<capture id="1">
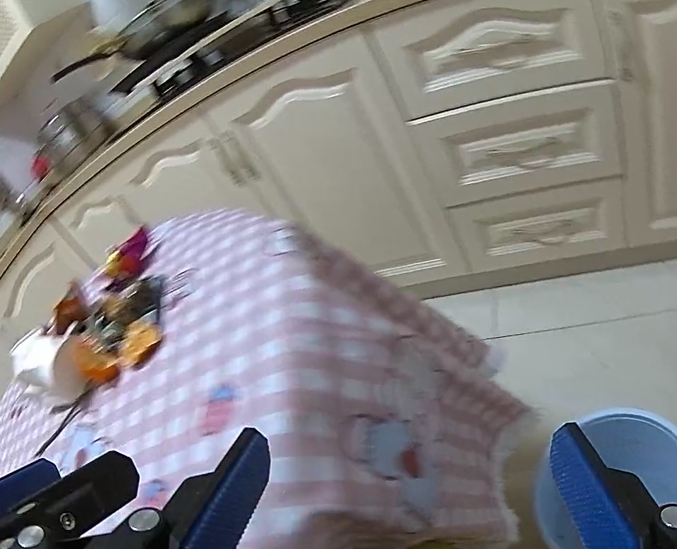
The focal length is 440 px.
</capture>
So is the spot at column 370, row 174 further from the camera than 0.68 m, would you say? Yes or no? yes
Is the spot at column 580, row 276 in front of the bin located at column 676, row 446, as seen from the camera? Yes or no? no
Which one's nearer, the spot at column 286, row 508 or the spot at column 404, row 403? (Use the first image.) the spot at column 286, row 508
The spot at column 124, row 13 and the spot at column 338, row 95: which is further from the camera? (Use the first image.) the spot at column 124, row 13
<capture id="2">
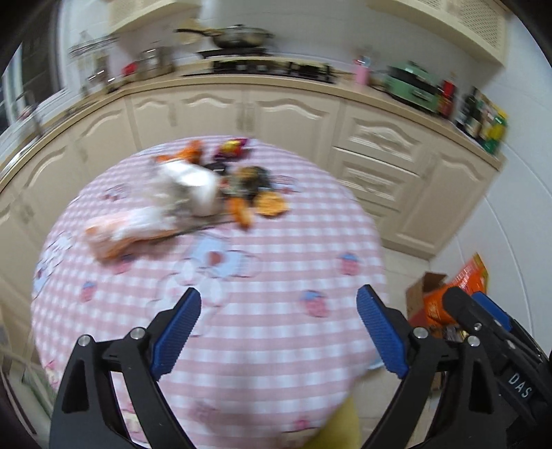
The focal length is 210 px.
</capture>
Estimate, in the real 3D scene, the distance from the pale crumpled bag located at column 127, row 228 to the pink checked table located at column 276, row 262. 0.177 m
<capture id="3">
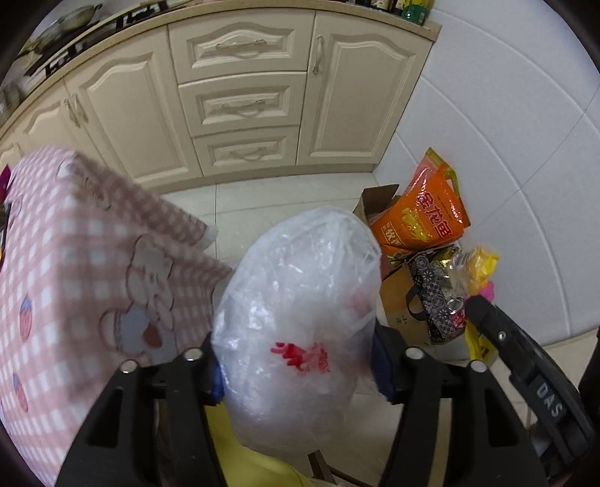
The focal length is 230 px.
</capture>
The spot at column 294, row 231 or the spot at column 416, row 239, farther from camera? the spot at column 416, row 239
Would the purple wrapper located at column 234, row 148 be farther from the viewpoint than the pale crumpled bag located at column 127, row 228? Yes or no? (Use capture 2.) yes
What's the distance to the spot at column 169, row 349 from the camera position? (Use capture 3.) 0.158 m
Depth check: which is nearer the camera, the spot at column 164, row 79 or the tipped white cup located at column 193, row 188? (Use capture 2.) the tipped white cup located at column 193, row 188
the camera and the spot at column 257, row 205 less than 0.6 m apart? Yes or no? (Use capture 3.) no
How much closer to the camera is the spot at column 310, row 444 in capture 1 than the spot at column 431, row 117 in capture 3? 0.412 m
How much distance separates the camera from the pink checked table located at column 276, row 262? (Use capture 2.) 0.233 m
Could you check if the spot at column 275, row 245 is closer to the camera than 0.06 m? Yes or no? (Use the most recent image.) no
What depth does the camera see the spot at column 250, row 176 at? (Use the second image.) 0.303 m
